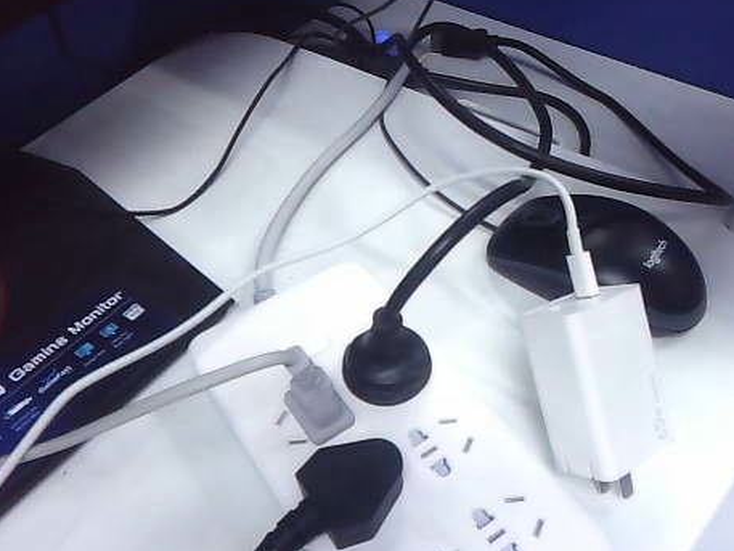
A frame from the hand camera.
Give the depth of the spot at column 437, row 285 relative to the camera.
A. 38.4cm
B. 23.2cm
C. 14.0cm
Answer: A
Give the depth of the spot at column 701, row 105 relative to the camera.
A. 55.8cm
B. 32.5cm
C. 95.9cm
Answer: A
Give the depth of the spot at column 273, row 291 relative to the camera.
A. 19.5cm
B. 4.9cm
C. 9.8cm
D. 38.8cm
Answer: D
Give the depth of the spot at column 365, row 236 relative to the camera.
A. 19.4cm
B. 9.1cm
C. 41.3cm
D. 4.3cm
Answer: C
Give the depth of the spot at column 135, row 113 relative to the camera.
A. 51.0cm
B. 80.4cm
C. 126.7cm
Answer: A
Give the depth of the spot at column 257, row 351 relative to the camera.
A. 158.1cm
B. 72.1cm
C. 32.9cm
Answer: C
